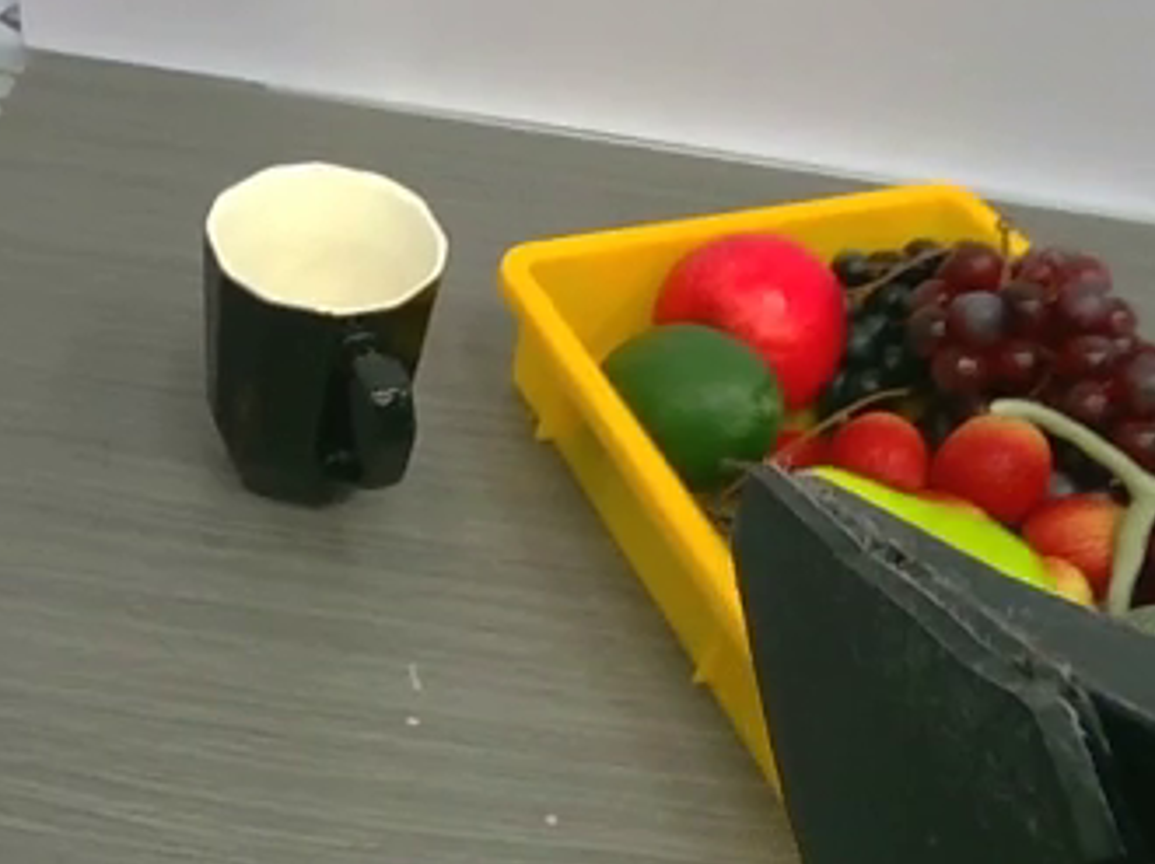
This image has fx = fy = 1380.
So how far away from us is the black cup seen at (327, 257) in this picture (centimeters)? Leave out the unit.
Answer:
50.7
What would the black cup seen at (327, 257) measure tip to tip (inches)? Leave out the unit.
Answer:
4.9
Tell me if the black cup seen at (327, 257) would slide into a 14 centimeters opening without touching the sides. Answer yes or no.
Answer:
Yes
